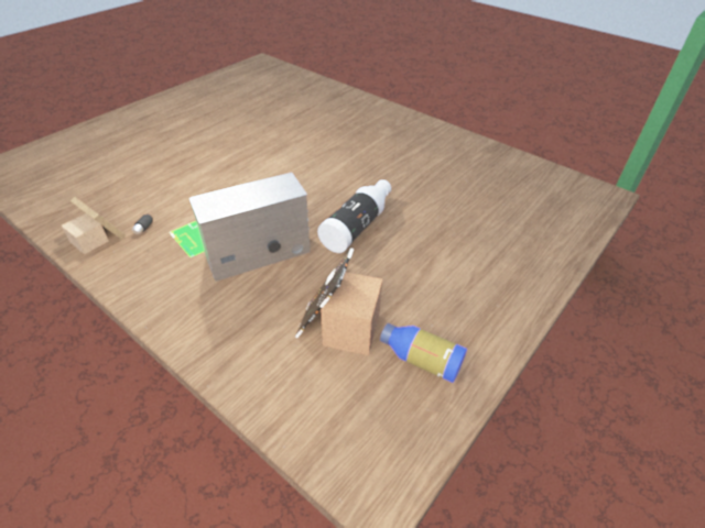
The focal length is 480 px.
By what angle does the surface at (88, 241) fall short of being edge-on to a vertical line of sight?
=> 0°
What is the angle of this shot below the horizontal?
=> 44°
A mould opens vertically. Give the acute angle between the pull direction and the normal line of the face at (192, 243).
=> 0°
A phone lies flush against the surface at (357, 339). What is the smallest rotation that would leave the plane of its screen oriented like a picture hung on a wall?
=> 0°
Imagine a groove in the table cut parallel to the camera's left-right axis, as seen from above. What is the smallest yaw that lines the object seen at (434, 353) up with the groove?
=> 29°
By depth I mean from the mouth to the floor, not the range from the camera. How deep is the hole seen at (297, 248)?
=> 0.5 centimetres
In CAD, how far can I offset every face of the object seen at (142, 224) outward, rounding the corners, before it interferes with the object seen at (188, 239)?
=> 4.2 centimetres
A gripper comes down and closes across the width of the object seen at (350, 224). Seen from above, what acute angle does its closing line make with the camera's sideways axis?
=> 32°
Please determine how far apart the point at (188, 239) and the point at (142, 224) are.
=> 8.9 centimetres
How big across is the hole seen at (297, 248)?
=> 2.1 centimetres
